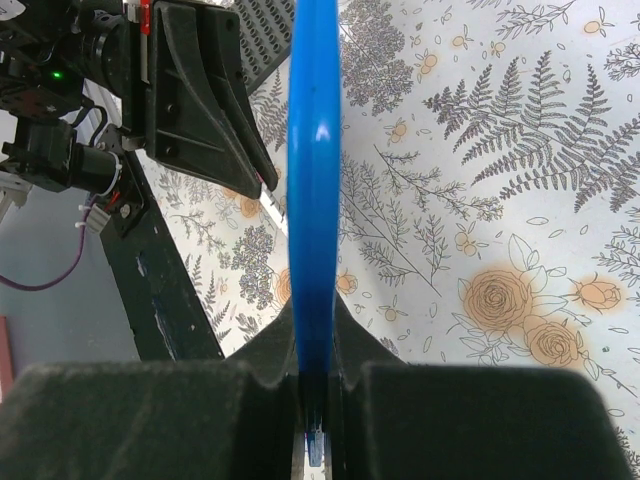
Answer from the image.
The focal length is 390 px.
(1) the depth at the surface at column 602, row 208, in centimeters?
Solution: roughly 23.3cm
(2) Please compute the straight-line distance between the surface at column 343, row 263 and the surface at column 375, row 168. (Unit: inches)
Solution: roughly 3.3in
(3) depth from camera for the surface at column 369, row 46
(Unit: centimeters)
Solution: roughly 35.3cm
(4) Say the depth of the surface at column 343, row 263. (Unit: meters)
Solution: roughly 0.331m
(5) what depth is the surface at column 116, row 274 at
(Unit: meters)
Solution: roughly 0.536m
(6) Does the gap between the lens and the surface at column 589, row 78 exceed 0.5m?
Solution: no
